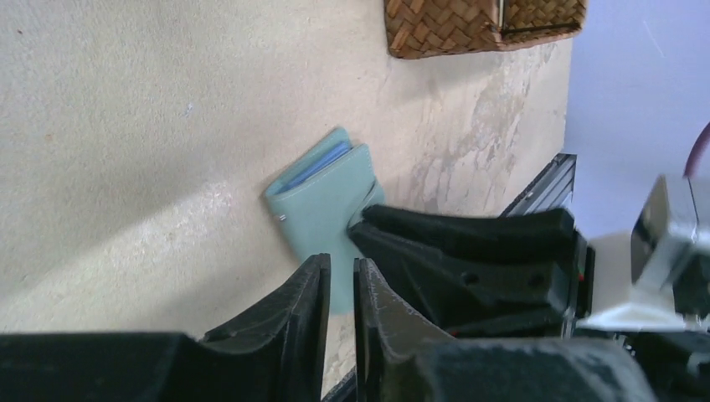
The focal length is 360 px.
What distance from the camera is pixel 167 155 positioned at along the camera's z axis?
169mm

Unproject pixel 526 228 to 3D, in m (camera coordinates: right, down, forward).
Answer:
(0.096, 0.015, 0.207)

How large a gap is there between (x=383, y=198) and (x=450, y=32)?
12.2cm

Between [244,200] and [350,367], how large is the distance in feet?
0.607

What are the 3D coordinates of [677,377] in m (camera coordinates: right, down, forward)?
(0.190, 0.104, 0.214)

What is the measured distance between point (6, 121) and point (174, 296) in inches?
3.95

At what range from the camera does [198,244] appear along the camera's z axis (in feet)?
0.618

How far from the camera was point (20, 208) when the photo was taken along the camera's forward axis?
0.444 feet

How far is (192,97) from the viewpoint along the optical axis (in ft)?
0.562

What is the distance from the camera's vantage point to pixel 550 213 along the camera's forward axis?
0.682 feet

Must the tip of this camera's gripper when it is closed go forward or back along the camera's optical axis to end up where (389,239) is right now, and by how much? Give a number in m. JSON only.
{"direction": "forward", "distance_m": 0.078}

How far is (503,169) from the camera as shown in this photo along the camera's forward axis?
45.7 cm

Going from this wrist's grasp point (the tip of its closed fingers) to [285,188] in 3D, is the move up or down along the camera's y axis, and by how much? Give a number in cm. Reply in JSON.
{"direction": "up", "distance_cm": 3.3}

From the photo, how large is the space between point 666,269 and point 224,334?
0.586ft

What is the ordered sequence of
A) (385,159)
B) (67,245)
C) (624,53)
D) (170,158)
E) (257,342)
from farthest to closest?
(624,53), (385,159), (170,158), (67,245), (257,342)

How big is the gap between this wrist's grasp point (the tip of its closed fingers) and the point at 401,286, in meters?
0.091

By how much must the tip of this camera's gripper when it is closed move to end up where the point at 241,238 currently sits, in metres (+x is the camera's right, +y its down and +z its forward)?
(-0.060, -0.004, 0.058)

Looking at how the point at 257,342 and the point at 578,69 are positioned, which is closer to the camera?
the point at 257,342

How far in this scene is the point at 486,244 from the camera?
0.218m

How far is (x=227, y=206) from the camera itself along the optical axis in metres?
0.196

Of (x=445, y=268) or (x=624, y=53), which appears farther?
(x=624, y=53)

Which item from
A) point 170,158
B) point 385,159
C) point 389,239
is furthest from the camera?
point 385,159

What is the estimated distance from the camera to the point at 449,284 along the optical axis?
0.665 feet

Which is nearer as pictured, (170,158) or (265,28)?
(170,158)

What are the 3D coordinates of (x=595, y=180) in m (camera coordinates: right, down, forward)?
(0.437, -0.041, 0.663)

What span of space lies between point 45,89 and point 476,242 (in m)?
0.218

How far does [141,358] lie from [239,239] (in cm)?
18.2
